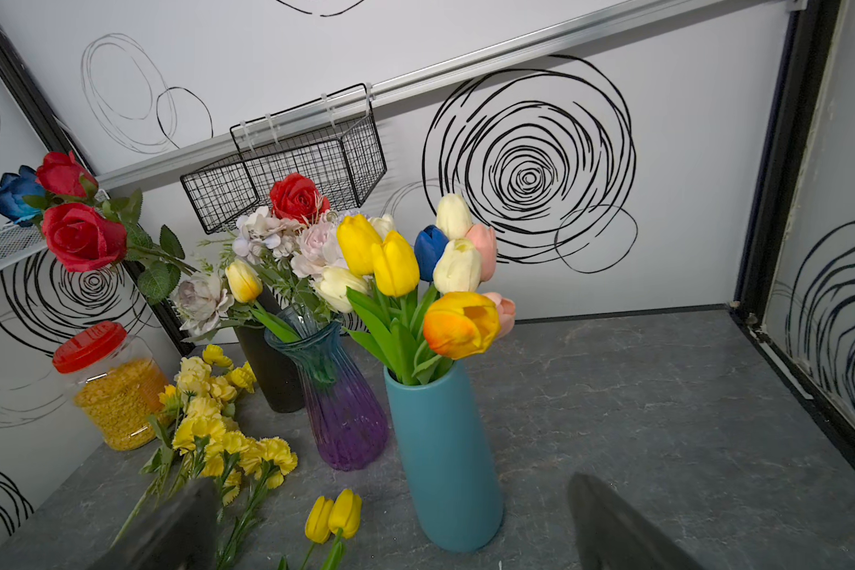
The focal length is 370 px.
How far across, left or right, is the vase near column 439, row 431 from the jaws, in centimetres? Right: 3.8 cm
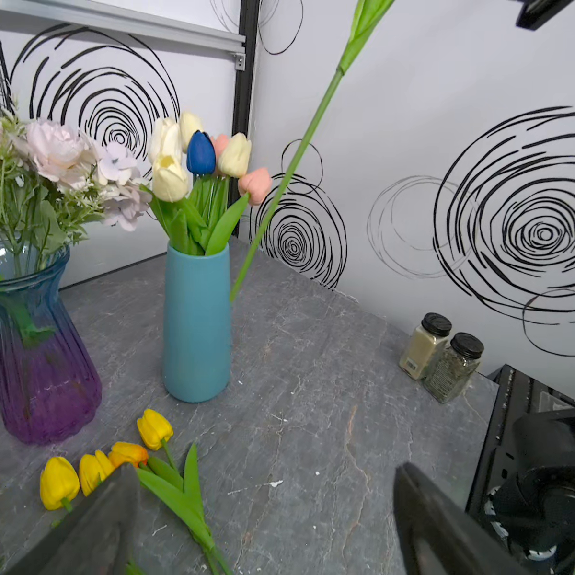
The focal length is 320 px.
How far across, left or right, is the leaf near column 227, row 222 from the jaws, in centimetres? Left: 4.5 cm
